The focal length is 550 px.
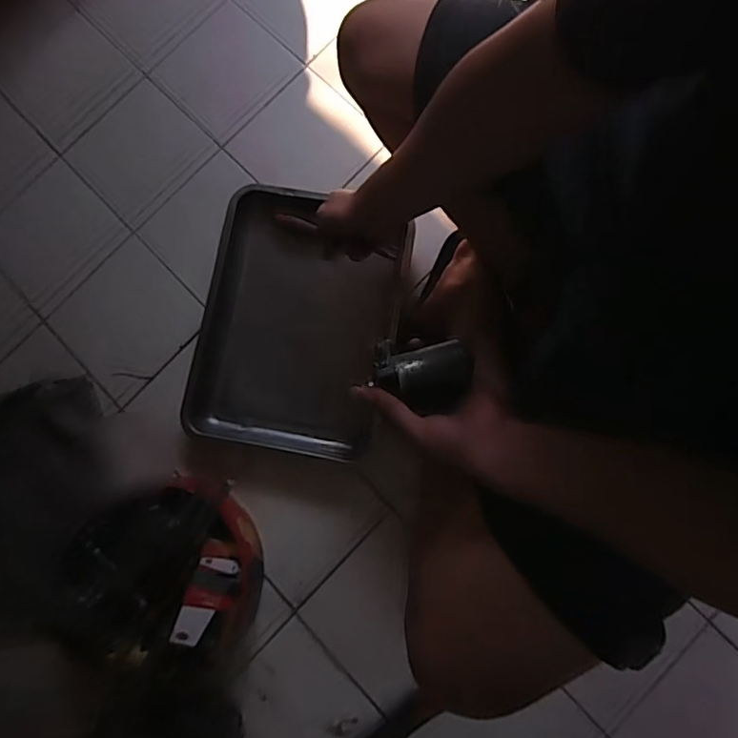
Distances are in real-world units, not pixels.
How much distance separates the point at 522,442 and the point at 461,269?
0.275m

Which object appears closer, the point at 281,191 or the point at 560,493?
the point at 560,493

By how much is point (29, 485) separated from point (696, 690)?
97.3 cm

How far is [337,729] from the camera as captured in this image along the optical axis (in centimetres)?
83.8

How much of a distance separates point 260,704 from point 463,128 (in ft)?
2.674

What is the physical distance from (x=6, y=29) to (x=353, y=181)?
26.16 inches

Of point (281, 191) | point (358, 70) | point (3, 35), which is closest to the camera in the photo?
point (358, 70)

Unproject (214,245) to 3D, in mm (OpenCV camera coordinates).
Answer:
(-248, -209, 884)

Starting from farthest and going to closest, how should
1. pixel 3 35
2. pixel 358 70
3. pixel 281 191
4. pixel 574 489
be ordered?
1. pixel 3 35
2. pixel 281 191
3. pixel 358 70
4. pixel 574 489

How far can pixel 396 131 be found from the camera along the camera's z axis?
0.579m

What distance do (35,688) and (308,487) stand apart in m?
0.459

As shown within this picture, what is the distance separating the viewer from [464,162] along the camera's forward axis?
445 millimetres

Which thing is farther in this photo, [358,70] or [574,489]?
[358,70]

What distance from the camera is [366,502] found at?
2.851 ft

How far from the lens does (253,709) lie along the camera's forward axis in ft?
2.818

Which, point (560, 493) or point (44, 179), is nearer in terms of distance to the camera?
point (560, 493)

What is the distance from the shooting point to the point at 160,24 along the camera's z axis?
88.0 cm

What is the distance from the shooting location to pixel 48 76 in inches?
35.61

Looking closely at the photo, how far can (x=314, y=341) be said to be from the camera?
848mm

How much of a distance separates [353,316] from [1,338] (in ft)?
1.888

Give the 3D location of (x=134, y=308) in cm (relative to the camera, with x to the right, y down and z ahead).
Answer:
(-37.4, -10.9, 90.8)

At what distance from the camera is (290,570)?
850 mm

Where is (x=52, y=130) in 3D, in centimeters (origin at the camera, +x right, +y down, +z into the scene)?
(-53.4, -41.4, 91.3)
